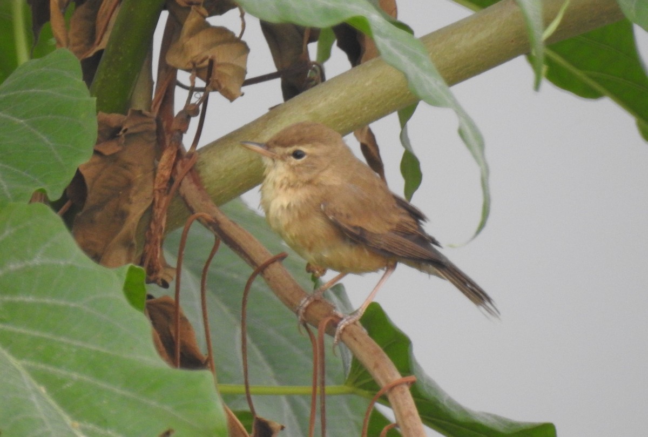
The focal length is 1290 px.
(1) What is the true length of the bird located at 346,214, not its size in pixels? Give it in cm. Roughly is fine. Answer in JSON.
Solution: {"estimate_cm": 13}
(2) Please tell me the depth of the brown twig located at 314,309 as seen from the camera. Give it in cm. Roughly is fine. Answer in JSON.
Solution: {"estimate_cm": 46}
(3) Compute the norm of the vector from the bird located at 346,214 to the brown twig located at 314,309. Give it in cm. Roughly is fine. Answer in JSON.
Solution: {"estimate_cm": 8}
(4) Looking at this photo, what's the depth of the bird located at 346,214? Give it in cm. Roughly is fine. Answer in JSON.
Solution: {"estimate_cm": 53}
